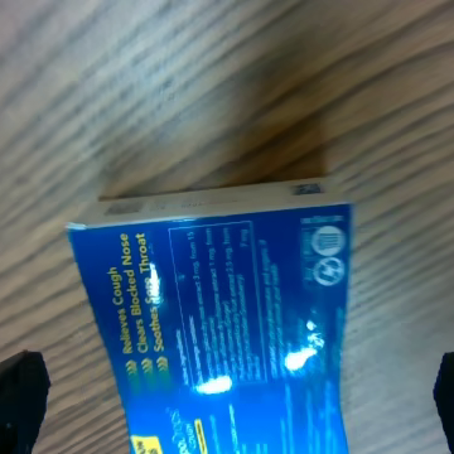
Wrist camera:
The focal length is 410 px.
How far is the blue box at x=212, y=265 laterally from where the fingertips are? Left by 0.007m.
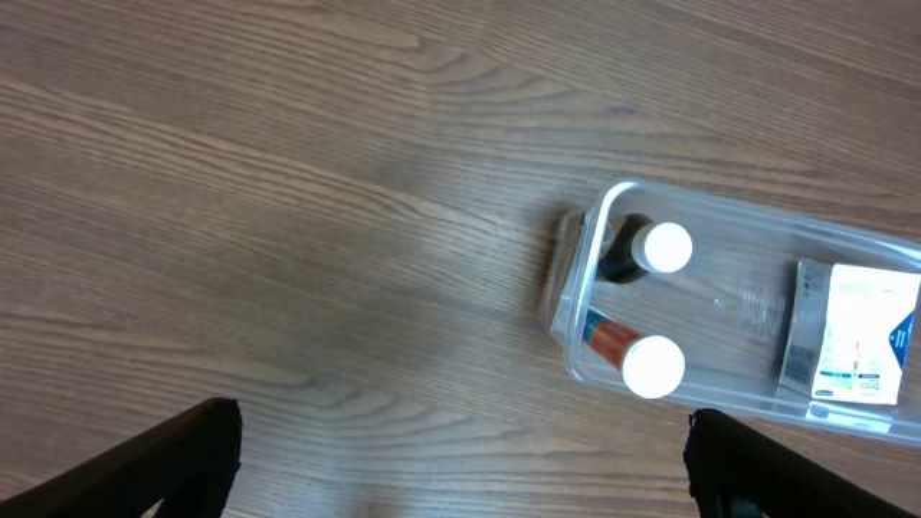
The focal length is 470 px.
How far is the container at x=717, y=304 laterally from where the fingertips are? Right by 0.218m.
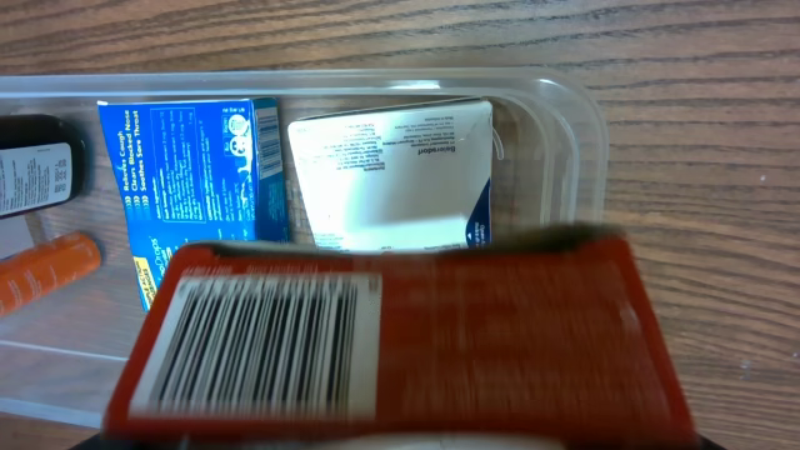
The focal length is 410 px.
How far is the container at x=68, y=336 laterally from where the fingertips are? Left by 0.243m.
